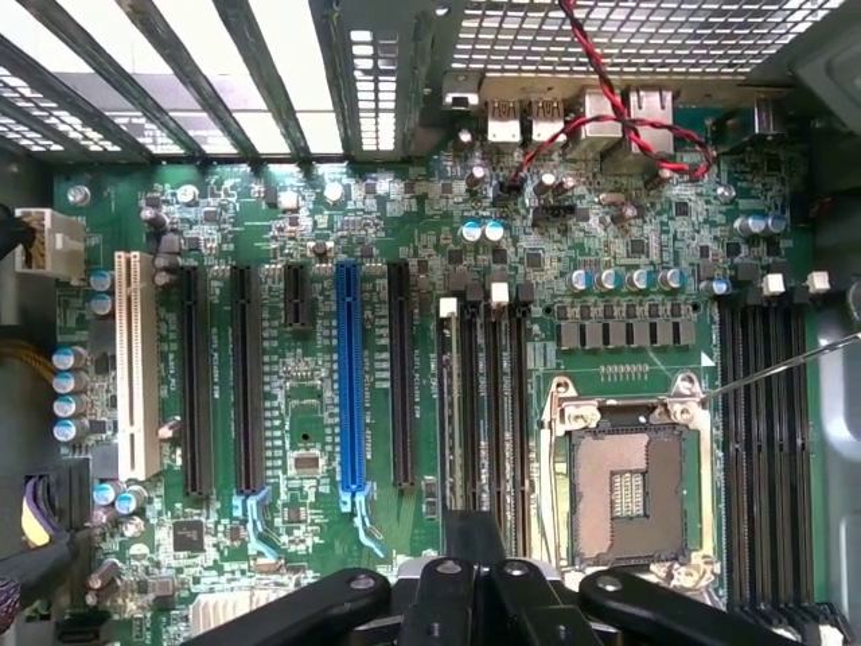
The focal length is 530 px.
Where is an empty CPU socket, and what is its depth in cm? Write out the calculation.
Location: (630, 485)
Opposite edges: (625, 427), (629, 563)
Apparent span = √((629 − 625)² + (563 − 427)²) = 136 px
Physical span ≈ 5.8 cm
Depth = focal length × physical span / apparent span = 530 × 5.8 / 136 = 22.6 cm
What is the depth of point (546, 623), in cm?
7.9
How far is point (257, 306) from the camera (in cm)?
21.3
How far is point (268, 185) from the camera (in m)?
0.216
